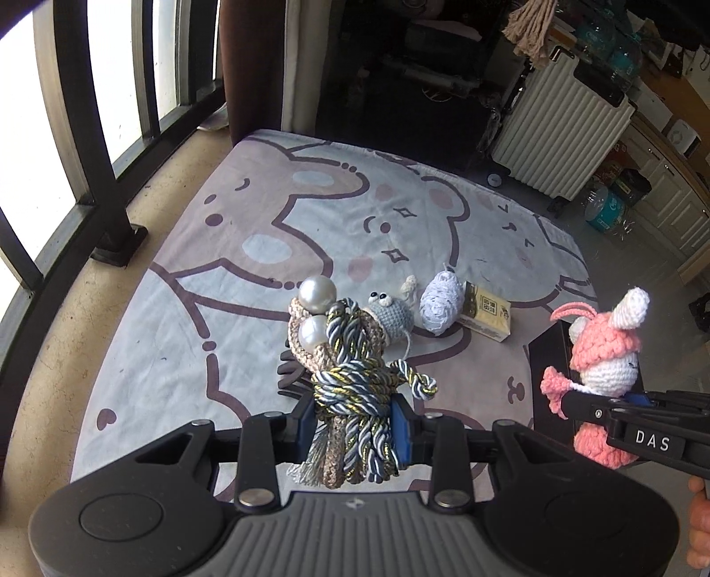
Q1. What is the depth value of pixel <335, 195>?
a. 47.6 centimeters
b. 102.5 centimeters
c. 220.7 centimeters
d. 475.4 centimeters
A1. a

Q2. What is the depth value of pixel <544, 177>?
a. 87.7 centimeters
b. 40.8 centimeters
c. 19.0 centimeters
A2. a

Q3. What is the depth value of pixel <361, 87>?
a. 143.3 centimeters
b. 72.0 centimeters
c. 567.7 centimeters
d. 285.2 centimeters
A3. b

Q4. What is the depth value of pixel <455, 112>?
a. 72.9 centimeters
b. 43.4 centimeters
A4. a

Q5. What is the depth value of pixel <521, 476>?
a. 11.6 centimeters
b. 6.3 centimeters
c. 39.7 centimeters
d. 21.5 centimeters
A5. b

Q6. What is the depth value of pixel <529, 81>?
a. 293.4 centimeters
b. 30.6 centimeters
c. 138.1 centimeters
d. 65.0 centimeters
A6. d

